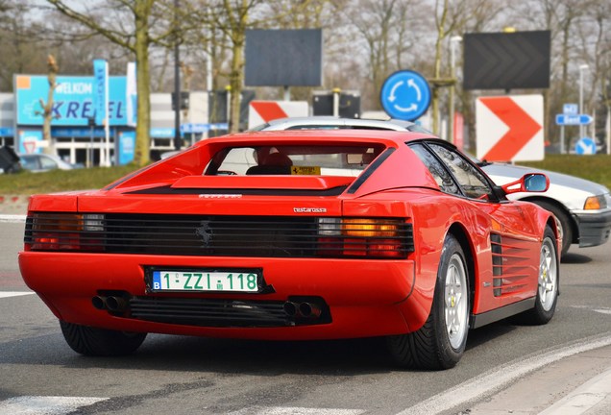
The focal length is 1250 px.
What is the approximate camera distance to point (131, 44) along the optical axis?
1208 inches

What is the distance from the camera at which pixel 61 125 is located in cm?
7262

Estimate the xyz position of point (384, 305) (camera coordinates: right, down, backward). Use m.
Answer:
(0.38, 0.47, -6.01)

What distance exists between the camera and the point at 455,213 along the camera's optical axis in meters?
6.56

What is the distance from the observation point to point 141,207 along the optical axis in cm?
619

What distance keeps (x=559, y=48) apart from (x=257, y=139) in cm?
6172

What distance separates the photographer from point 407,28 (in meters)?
69.2

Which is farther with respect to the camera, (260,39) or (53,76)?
(53,76)

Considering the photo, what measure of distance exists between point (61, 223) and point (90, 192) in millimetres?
243

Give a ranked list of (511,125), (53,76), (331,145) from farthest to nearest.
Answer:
(53,76) > (511,125) > (331,145)

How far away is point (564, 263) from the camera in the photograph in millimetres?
13430

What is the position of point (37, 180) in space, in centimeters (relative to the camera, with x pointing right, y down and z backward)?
(-572, -59, -2680)

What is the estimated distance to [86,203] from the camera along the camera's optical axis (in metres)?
6.30

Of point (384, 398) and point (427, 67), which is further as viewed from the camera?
point (427, 67)

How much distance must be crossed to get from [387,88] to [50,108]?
48100 mm

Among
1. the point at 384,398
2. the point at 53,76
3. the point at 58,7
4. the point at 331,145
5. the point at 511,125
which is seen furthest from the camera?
the point at 53,76

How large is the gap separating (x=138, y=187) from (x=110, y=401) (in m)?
1.49

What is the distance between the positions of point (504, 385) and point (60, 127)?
2714 inches

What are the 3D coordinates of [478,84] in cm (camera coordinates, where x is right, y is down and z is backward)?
(267, -190, -1928)

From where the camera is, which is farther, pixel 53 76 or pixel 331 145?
pixel 53 76

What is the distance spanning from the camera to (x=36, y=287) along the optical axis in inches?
255

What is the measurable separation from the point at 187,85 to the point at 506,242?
2297 inches

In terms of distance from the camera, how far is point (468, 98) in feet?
231
